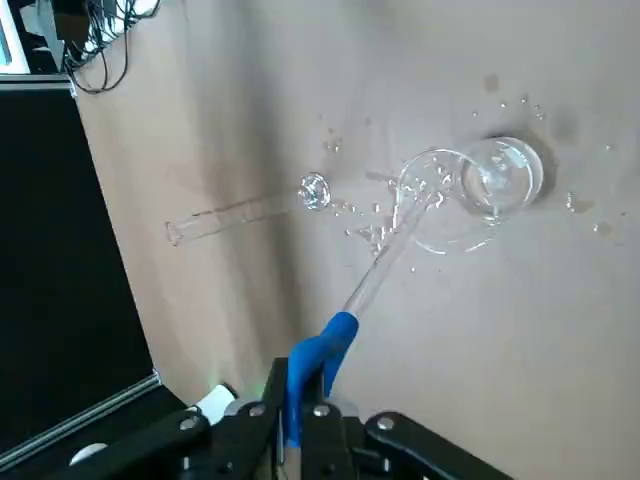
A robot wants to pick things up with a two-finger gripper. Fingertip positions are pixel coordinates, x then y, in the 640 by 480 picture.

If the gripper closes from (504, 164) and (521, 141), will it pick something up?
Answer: Yes

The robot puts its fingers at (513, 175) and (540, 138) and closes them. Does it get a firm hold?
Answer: Yes

